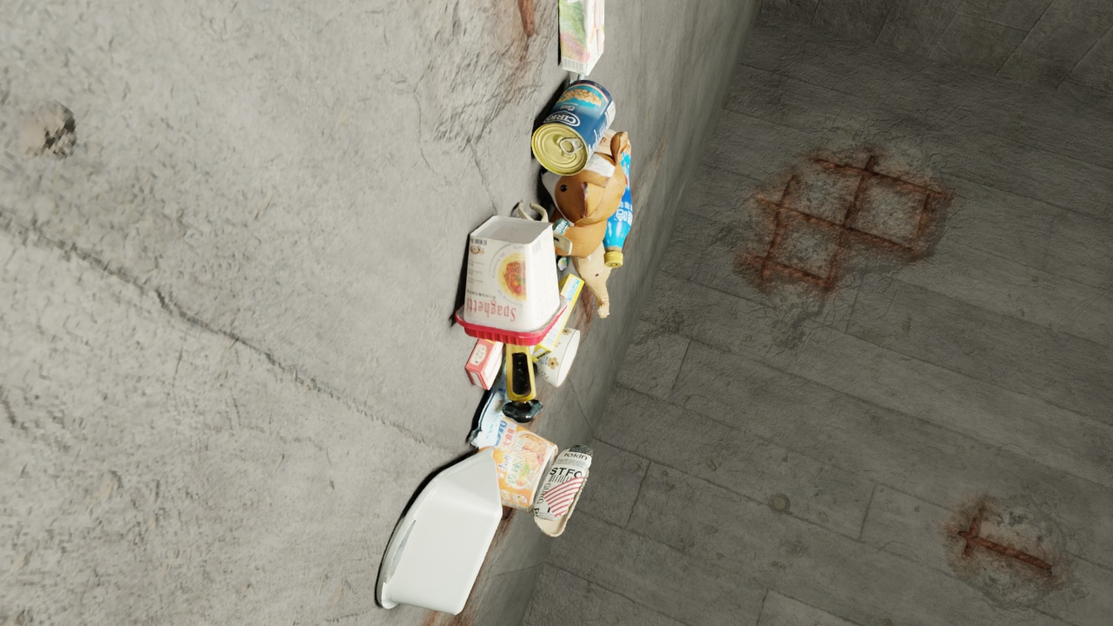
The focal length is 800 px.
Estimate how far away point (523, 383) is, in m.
1.12
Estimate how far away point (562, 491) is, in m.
1.30
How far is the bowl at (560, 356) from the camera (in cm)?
146.8
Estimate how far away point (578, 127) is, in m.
0.98
